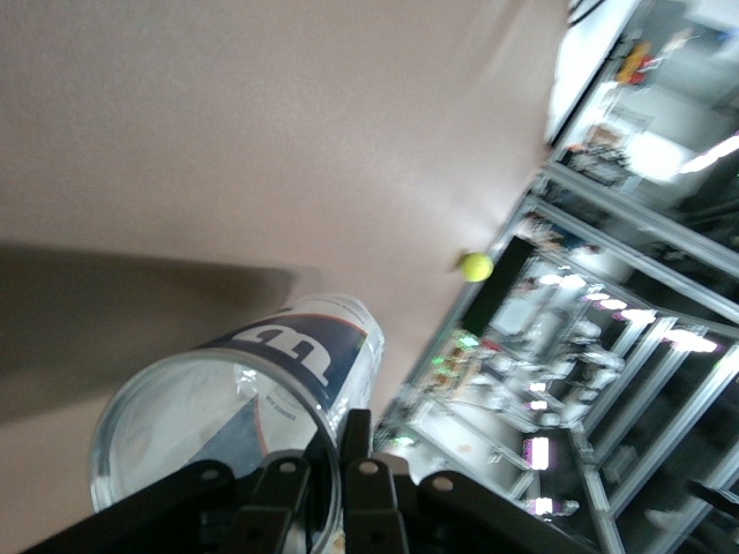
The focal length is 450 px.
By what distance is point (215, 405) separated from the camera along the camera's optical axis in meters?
0.188

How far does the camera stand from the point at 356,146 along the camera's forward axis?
292mm

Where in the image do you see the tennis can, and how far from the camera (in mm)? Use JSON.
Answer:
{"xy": [248, 421], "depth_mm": 197}

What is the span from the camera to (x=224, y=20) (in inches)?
6.22

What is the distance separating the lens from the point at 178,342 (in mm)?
243

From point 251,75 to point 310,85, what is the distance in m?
0.042

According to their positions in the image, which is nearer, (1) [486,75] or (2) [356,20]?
(2) [356,20]

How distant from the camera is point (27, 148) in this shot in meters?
0.127

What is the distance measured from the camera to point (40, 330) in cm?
16.4

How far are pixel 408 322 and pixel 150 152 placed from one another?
692mm

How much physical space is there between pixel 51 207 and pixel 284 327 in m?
0.085

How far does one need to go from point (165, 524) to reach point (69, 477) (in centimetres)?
17.5

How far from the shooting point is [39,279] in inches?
6.02

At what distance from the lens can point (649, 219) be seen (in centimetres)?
114.3

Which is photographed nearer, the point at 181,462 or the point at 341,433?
the point at 341,433

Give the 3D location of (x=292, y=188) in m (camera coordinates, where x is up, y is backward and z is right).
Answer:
(0.053, -0.256, -0.046)

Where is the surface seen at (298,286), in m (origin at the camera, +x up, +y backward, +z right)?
(-0.004, -0.335, -0.056)

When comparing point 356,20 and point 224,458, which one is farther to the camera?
point 356,20
